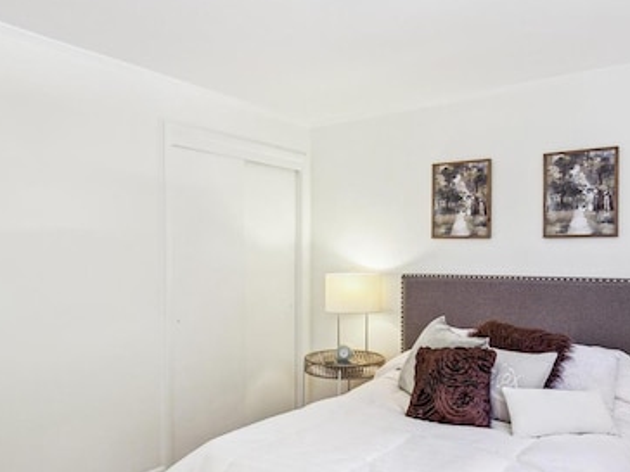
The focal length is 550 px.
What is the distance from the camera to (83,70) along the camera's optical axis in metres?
2.87

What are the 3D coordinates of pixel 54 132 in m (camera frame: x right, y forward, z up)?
(-1.26, 2.75, 0.51)

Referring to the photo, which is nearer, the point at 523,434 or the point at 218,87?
the point at 523,434

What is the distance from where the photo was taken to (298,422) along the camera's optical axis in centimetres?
230

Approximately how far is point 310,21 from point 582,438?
204 centimetres

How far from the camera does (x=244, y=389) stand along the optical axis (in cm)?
377

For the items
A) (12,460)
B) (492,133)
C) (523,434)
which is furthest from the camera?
(492,133)

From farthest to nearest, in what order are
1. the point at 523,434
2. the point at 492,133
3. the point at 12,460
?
the point at 492,133
the point at 12,460
the point at 523,434

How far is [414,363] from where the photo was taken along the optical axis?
2.74 m

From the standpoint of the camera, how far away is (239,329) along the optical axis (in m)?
3.72

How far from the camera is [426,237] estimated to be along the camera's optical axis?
363 cm

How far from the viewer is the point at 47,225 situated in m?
2.72

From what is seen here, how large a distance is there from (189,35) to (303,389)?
269cm

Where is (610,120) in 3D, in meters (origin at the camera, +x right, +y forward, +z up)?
(1.63, 2.92, 0.64)

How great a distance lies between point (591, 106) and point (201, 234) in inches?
94.6

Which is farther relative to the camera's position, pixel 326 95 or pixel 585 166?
pixel 326 95

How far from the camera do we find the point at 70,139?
9.23ft

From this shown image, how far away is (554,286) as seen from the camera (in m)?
3.02

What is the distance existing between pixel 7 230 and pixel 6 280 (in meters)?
0.23

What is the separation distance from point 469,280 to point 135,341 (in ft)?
6.48

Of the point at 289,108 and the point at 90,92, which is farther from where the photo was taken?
the point at 289,108

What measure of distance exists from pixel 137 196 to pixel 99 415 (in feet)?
3.84

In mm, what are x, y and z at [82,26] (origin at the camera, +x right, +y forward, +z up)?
(-1049, 2554, 950)
